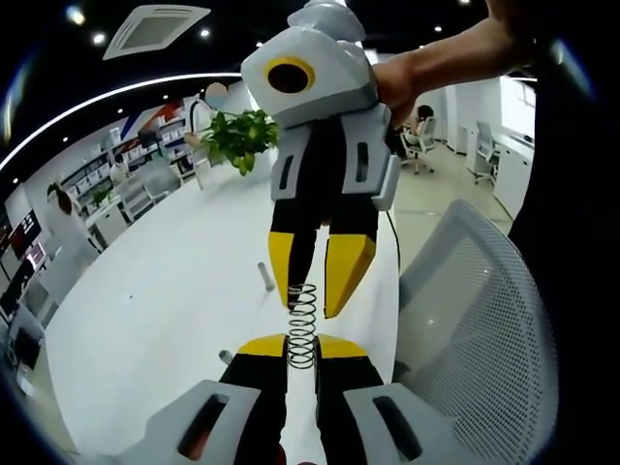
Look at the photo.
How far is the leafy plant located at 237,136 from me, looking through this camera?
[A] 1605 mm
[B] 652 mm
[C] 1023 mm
[B]
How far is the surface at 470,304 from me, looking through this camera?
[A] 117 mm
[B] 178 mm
[B]
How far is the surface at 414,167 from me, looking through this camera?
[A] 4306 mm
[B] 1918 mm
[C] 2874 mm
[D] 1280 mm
[C]
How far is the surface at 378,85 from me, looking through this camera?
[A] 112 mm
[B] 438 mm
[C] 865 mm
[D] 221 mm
[A]
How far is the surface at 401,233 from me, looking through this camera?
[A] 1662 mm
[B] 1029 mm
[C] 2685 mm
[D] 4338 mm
[A]
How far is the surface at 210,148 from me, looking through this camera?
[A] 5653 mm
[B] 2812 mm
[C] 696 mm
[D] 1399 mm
[C]
